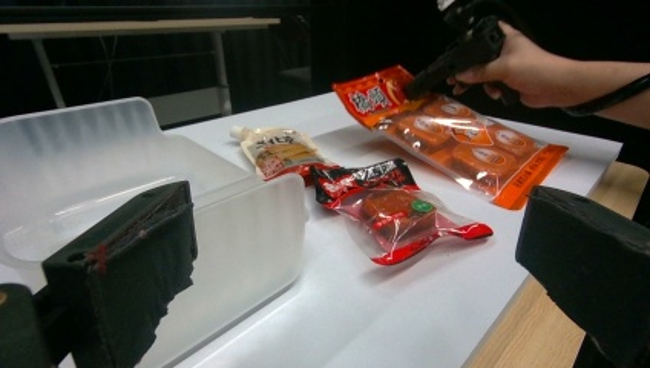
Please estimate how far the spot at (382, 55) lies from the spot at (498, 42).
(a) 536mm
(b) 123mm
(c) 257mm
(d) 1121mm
d
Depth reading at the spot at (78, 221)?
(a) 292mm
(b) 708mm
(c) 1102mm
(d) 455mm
a
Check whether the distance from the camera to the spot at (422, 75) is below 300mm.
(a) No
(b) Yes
a
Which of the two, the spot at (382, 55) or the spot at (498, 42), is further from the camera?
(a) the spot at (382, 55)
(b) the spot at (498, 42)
a
